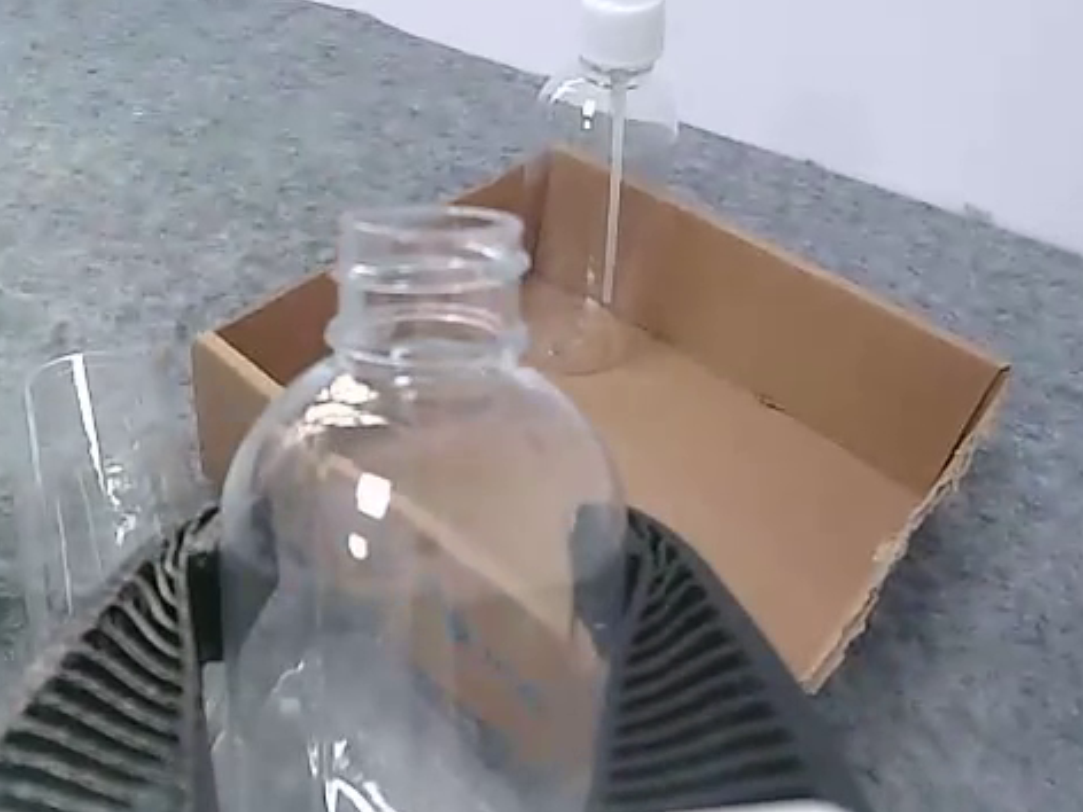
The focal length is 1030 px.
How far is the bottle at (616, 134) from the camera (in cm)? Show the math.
Real span ~ 4.1 cm
Opposite edges: (550, 132), (674, 136)
Apparent span = sqrt((674 - 550)**2 + (136 - 132)**2) = 124 px
Depth = focal length * real span / apparent span = 1030 * 4.1 / 124 = 34.1 cm
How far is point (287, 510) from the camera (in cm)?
10.8
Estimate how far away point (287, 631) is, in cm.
10.9
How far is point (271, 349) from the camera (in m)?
0.305
